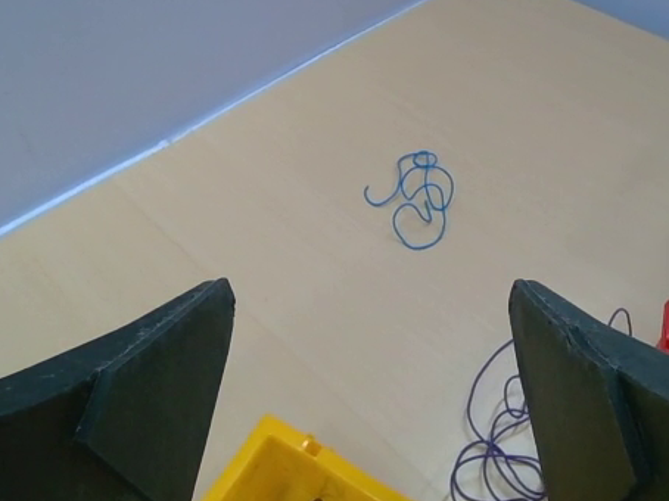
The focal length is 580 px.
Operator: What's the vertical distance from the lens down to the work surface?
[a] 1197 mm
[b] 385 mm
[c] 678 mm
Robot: b
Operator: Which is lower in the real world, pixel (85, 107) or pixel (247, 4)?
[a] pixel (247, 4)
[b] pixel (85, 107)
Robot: b
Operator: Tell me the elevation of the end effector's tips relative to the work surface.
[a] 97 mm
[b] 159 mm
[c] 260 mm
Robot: c
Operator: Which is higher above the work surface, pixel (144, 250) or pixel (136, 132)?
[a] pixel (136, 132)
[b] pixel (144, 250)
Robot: a
